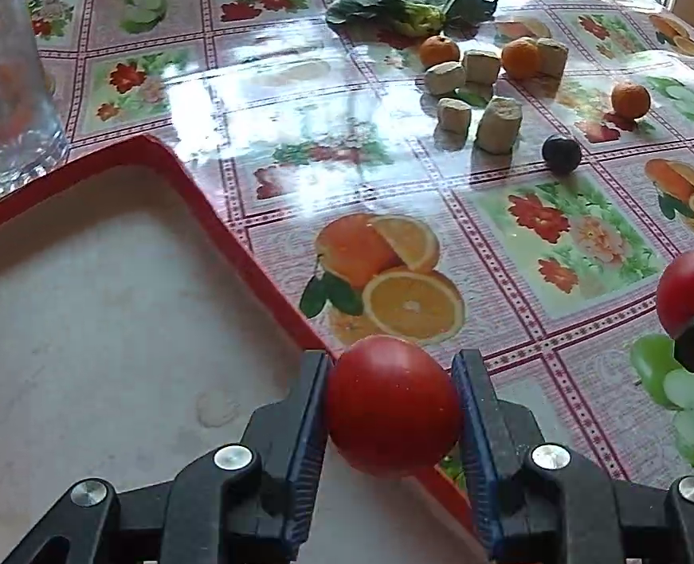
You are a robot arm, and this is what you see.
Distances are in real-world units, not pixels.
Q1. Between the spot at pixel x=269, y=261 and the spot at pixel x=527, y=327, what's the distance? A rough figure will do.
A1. 13 centimeters

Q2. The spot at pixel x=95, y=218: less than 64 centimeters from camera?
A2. Yes

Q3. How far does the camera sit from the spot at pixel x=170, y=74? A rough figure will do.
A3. 37 centimeters

